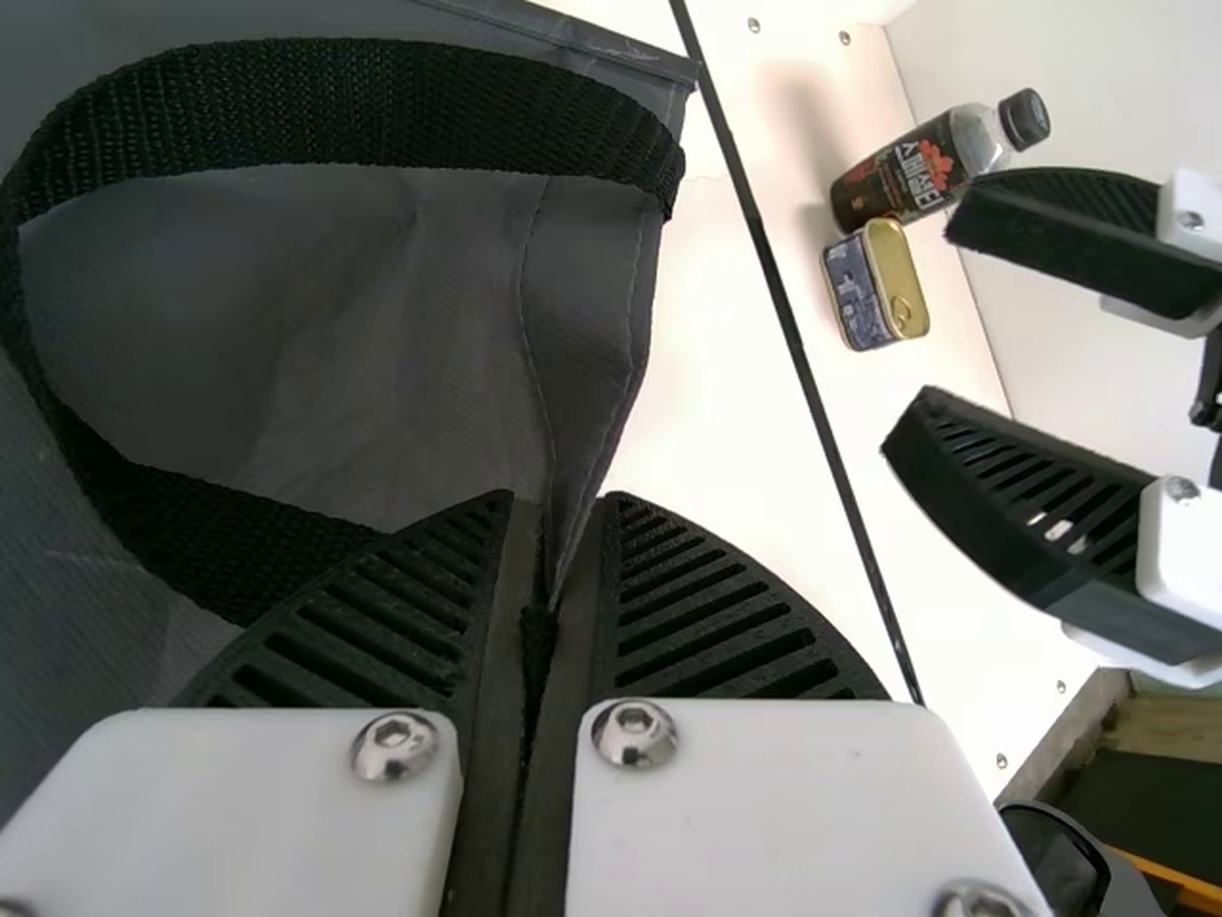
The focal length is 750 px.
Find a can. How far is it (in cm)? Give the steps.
Pixel: (867, 266)
Endpoints: (857, 232), (891, 343)
Size in the image = √((891 − 857)² + (343 − 232)²) = 116 px
Physical size ≈ 9.1 cm
Depth = focal length × physical size / size in the image = 750 × 9.1 / 116 = 58.8 cm
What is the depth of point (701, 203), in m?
0.547
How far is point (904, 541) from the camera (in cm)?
61.5
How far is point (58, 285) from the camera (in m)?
0.212
